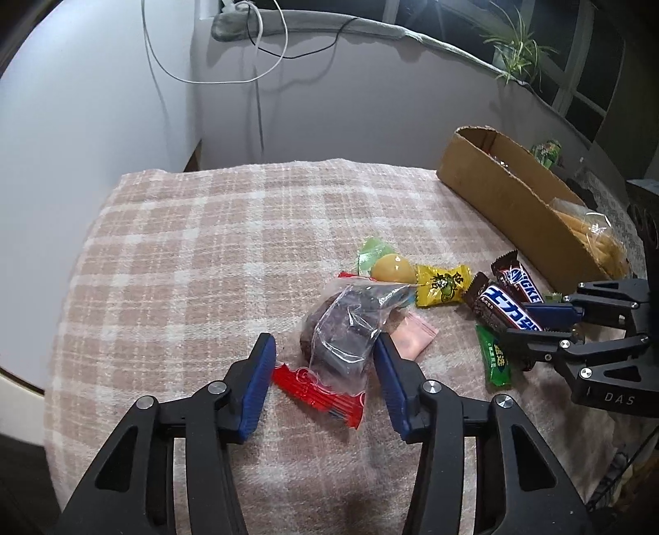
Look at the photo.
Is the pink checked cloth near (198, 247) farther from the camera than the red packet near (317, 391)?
yes

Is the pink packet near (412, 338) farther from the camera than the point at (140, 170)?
no

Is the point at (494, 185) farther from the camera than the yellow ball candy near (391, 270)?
yes

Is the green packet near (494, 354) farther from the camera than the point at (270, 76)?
no

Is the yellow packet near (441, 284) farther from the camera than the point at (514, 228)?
no

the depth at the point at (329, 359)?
10.2 cm from the camera.

